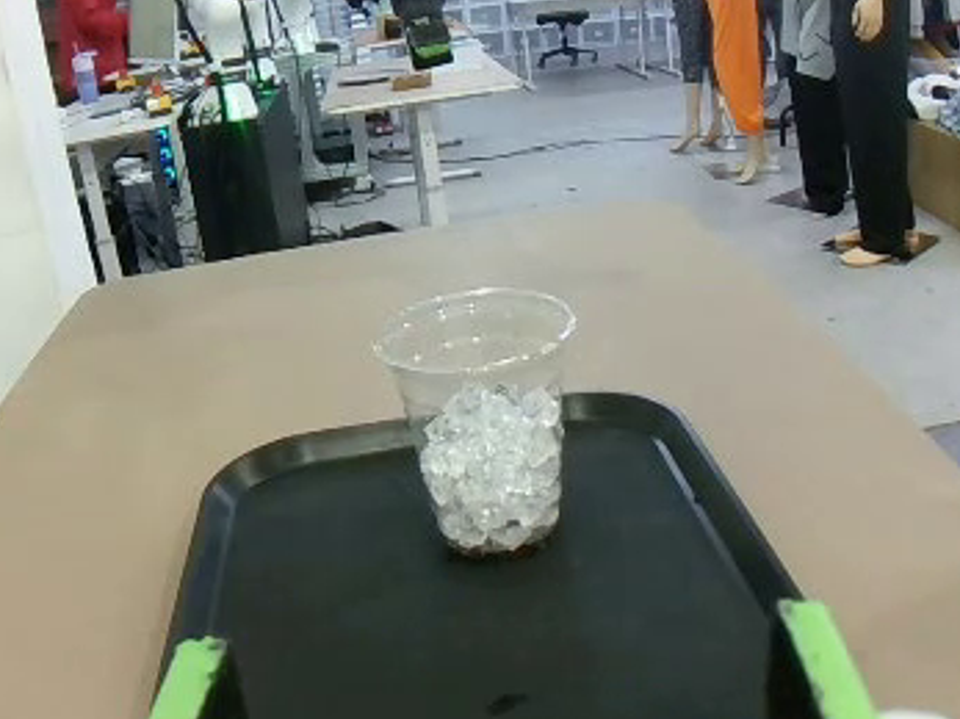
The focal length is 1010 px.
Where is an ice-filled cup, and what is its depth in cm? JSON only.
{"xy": [471, 358], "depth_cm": 44.6}
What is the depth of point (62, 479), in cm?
59.7
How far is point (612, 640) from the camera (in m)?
0.38
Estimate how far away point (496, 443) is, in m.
0.42
